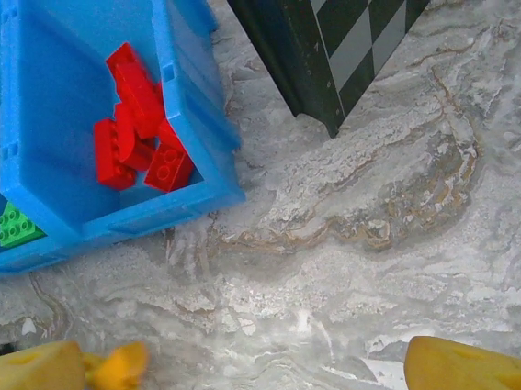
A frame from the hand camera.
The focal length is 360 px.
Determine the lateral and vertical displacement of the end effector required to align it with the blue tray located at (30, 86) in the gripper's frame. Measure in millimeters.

left 177 mm, up 47 mm

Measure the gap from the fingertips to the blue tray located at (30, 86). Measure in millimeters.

309 mm

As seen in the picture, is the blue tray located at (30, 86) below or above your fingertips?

above

